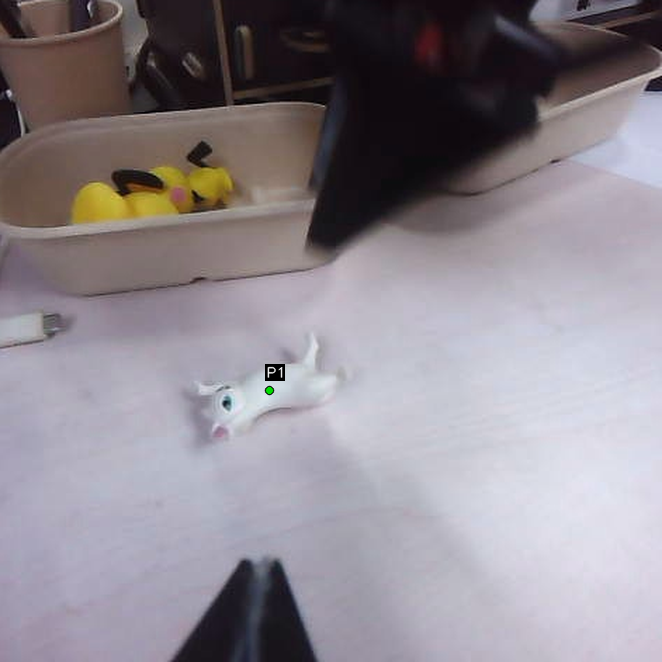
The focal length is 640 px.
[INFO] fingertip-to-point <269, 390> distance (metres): 0.167
